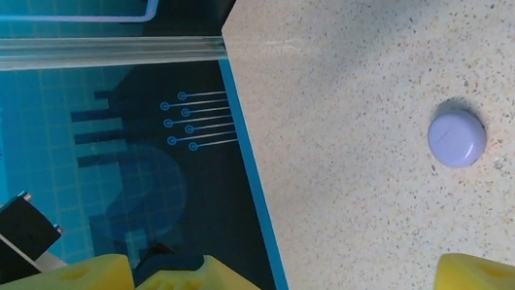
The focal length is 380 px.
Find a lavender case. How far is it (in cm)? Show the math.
Position in the image: (457, 137)
Endpoints: (435, 115), (477, 158)
Apparent size = √((477 − 435)² + (158 − 115)²) = 60 px
True size ≈ 4.9 cm
Distance from the camera = focal length × true size ÷ apparent size = 380 × 4.9 ÷ 60 = 31.0 cm
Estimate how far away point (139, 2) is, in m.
0.66
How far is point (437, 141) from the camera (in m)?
0.33
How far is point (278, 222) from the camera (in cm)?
67.1
